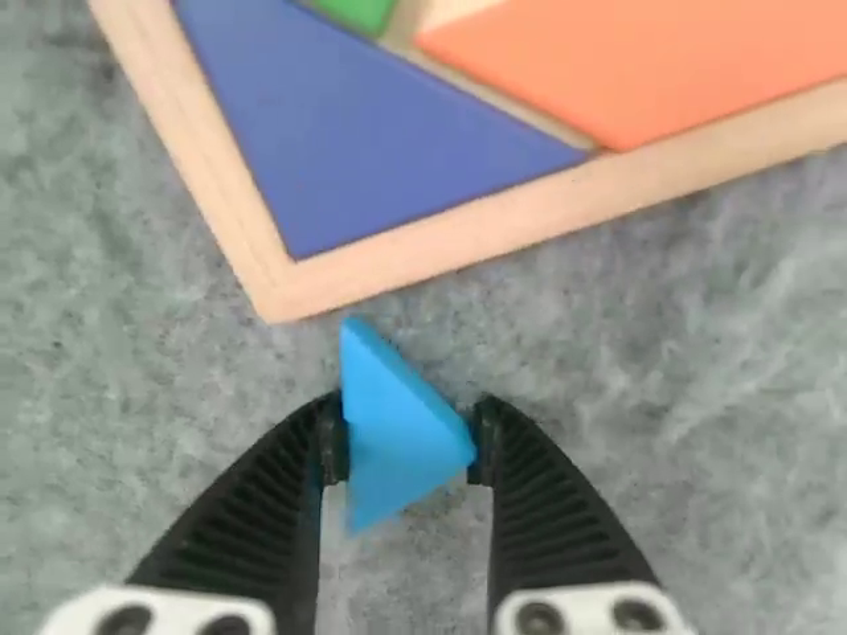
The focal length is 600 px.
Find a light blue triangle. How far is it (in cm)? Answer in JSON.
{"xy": [399, 443], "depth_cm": 11.2}
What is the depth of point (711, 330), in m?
0.12
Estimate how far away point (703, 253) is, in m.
0.11
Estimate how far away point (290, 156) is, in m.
0.09
